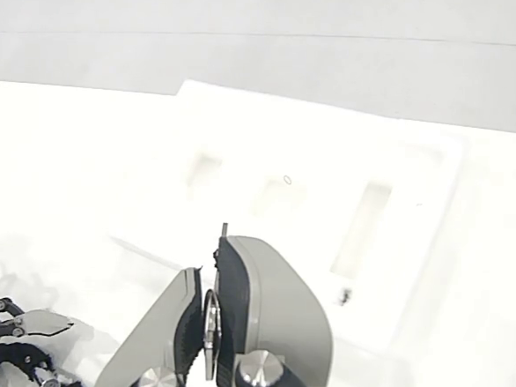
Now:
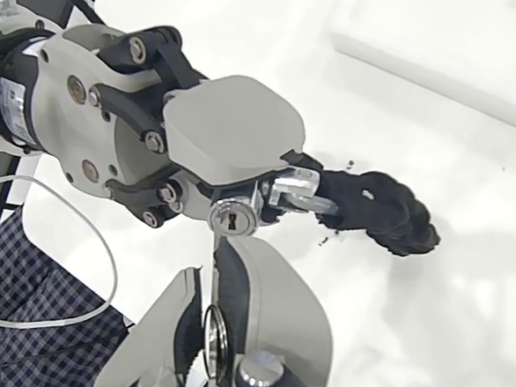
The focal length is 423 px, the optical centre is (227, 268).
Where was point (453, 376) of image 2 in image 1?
out of view
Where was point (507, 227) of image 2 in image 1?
out of view
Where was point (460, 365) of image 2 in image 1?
out of view
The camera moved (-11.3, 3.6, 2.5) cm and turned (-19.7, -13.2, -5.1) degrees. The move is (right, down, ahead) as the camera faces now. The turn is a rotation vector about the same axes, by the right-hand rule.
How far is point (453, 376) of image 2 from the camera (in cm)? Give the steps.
Match in image 1: out of view, so can't triangulate
Depth ≈ 38.0 cm
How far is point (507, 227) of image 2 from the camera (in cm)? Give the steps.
Match in image 1: out of view, so can't triangulate
Depth ≈ 36.2 cm
